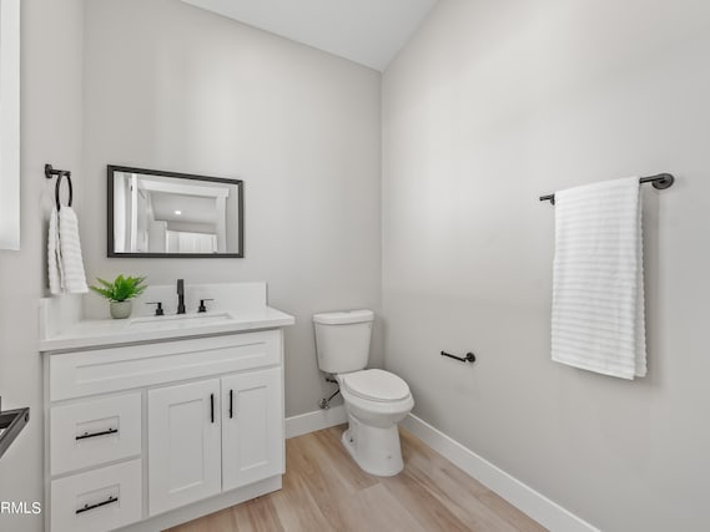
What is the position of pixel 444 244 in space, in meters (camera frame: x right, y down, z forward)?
(0.54, -0.13, 1.96)

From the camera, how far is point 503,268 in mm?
1607

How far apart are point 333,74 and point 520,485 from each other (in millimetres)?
2735

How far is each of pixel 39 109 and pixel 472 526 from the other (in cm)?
241

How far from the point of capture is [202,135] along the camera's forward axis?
193 centimetres

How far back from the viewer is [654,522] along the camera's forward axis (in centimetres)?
111

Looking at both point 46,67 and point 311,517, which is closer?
point 46,67

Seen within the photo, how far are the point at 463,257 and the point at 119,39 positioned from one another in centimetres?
223

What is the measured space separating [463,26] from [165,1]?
171 centimetres

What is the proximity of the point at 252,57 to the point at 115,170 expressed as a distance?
111 centimetres

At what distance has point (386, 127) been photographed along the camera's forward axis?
250cm

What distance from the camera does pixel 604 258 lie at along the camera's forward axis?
1.17 meters

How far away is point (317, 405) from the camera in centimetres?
227

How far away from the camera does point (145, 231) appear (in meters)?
1.79

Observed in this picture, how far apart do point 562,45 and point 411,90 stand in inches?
40.8

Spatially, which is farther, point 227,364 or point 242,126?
point 242,126

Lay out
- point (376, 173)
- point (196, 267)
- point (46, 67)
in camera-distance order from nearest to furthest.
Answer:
point (46, 67) → point (196, 267) → point (376, 173)

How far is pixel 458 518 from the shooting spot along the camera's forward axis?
1.48m

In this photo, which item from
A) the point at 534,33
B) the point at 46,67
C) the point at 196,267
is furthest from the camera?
the point at 196,267

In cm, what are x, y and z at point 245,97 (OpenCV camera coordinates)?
(-71, -108, 205)

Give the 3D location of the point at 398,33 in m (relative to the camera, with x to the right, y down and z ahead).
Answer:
(0.29, -1.58, 2.19)

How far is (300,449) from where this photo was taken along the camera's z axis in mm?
2026

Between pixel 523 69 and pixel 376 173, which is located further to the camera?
pixel 376 173
